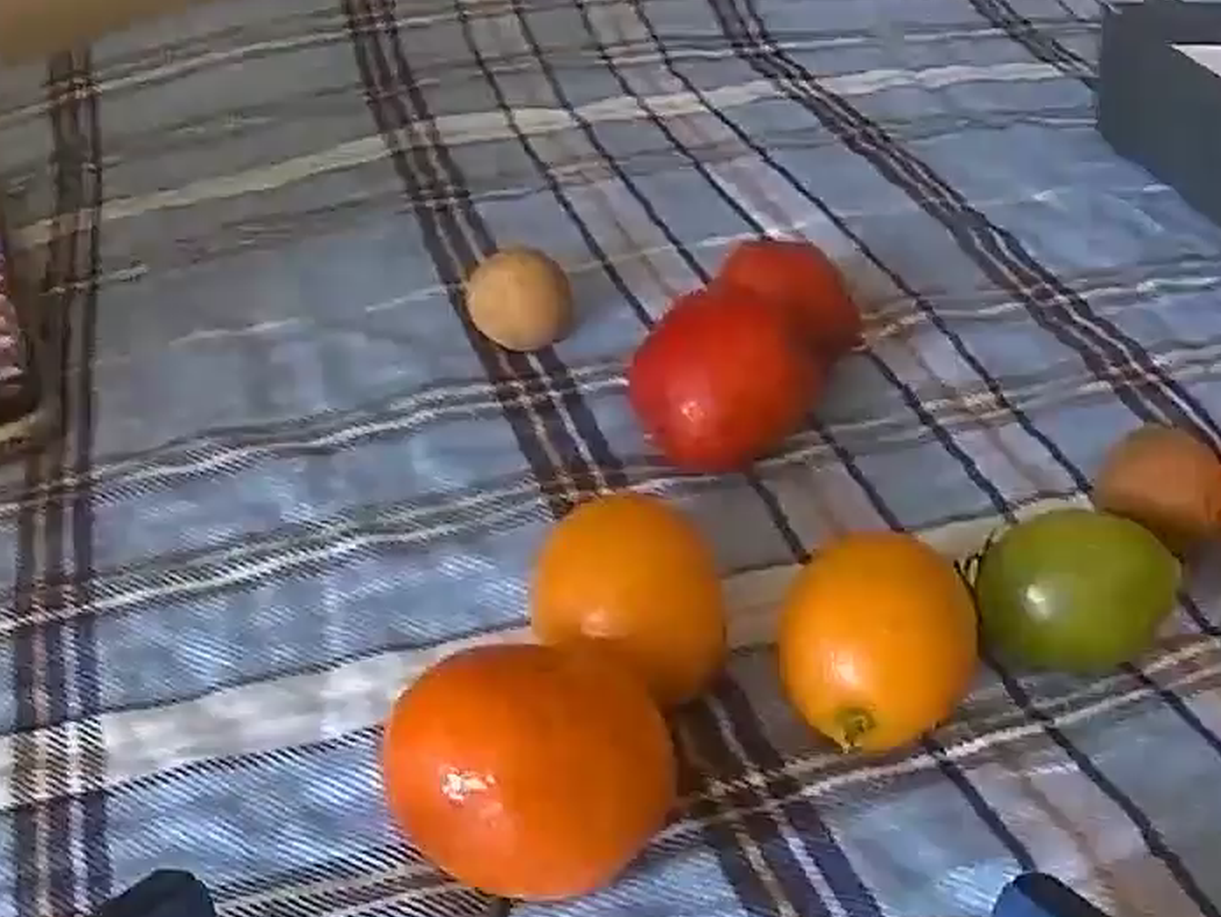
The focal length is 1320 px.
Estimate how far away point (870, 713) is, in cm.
19.2
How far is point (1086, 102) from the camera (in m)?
0.392
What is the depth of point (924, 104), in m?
0.386
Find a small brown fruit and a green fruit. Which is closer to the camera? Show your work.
Small brown fruit: pixel (516, 293), depth ≈ 28.2 cm
Green fruit: pixel (1072, 586), depth ≈ 20.1 cm
Comparison: 20.1 < 28.2
Closer to the camera: green fruit
